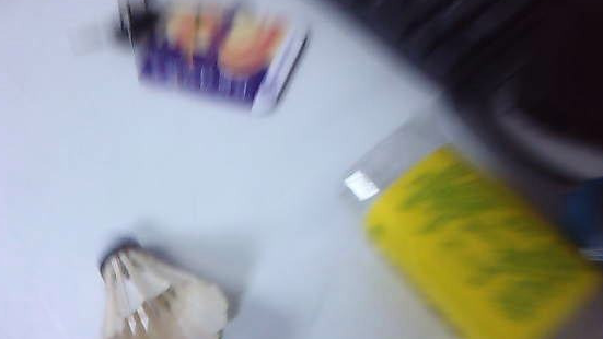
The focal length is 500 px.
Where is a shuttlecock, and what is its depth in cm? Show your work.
Pixel: (163, 314)
Edges: (104, 315), (226, 311)
Size in the image = sqrt((226 - 104)**2 + (315 - 311)**2) = 122 px
Actual size ~ 6.1 cm
Distance = focal length * actual size / size in the image = 500 * 6.1 / 122 = 25.0 cm
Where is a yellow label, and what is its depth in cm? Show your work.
Pixel: (487, 260)
Edges: (406, 174), (553, 330)
Size in the image = sqrt((553 - 406)**2 + (330 - 174)**2) = 214 px
Actual size ~ 8.1 cm
Distance = focal length * actual size / size in the image = 500 * 8.1 / 214 = 18.9 cm
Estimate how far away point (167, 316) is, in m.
0.267
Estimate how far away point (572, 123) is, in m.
0.256
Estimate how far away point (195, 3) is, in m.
0.371
